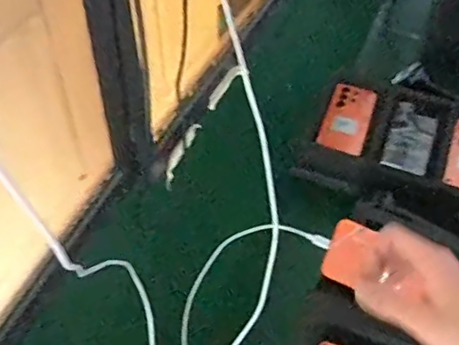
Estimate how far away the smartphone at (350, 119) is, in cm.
96.5
